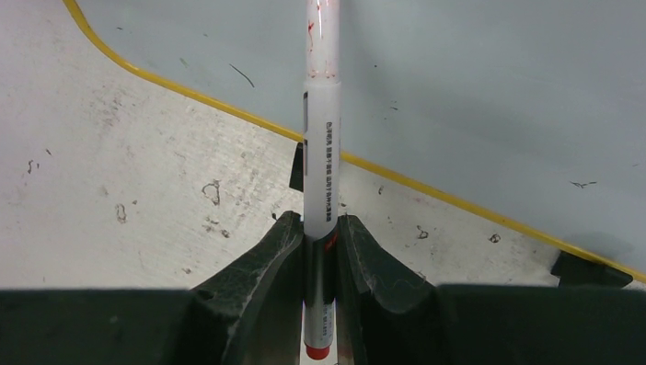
Operator: what is distance between the surface at (x=14, y=91) and the surface at (x=475, y=218)
Robot: About 27.0 centimetres, straight-line.
Operator: Tell me if the surface at (x=445, y=12) is farther away than the surface at (x=36, y=146).
Robot: No
Operator: What distance separates the surface at (x=445, y=12) from the surface at (x=644, y=165)?
Robot: 8.0 centimetres
Operator: Does the camera see the surface at (x=497, y=210) from a shorter distance than the surface at (x=475, y=218)?
Robot: Yes
Operator: What's nearer the camera in this picture, the surface at (x=14, y=91) or the surface at (x=189, y=3)?
Robot: The surface at (x=189, y=3), I think.
